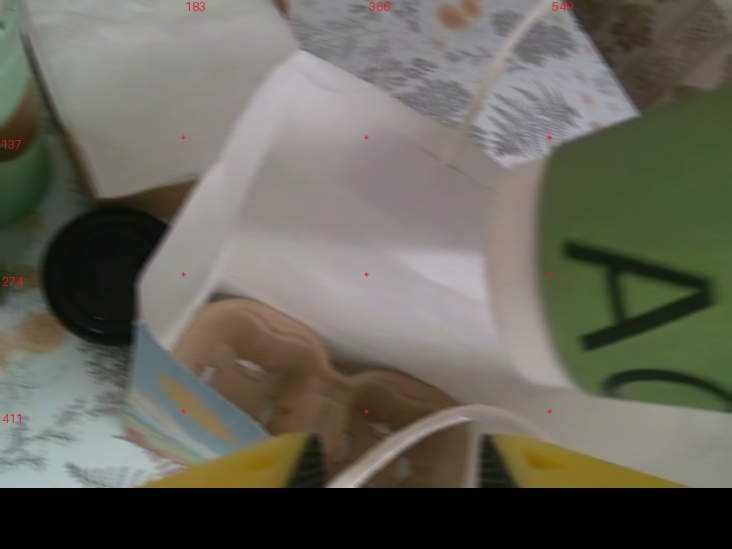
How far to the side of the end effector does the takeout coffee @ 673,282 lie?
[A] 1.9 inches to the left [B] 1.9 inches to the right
[B]
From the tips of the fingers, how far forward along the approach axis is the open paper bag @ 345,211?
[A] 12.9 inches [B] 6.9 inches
[B]
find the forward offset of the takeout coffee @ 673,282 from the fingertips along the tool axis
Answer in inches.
0.8 inches
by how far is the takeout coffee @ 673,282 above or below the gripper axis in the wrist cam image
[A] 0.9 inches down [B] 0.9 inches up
[B]
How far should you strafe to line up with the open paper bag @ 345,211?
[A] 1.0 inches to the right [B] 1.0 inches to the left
[B]
